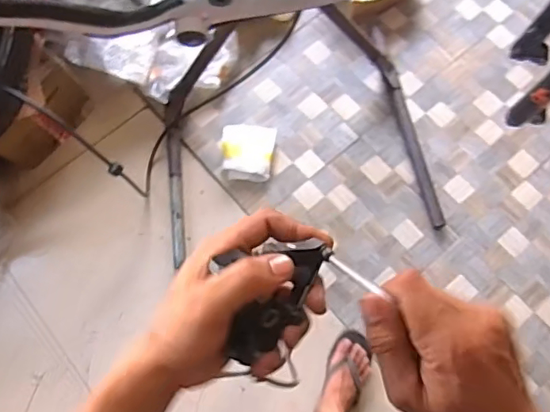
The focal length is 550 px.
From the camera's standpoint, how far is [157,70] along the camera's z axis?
1565 mm

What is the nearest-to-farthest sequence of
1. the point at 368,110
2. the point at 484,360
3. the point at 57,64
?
the point at 484,360 < the point at 57,64 < the point at 368,110

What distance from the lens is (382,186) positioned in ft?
5.011

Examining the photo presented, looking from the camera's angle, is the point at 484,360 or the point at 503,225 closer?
the point at 484,360

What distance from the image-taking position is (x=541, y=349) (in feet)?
4.609

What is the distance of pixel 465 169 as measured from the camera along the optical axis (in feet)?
5.080

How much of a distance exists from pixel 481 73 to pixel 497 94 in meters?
0.083

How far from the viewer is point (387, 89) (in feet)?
5.263

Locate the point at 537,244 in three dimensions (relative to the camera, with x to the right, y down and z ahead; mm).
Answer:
(706, 103, 1467)

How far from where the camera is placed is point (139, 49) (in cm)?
154.0

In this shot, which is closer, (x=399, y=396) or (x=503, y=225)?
(x=399, y=396)

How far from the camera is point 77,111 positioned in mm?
1632

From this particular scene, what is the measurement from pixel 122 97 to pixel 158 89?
5.52 inches

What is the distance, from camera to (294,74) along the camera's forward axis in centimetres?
164.2

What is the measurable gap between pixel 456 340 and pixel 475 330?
0.015m

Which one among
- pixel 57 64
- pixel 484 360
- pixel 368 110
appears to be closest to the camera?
pixel 484 360

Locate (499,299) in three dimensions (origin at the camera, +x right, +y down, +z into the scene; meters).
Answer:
(0.585, 0.243, 1.422)

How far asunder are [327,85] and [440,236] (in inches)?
21.76

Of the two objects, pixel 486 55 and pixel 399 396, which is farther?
pixel 486 55

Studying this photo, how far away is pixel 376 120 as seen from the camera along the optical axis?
1597 mm

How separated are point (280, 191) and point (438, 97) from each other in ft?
1.828

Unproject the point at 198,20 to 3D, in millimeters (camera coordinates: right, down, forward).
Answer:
(-108, -263, 771)

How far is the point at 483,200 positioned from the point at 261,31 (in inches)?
32.79
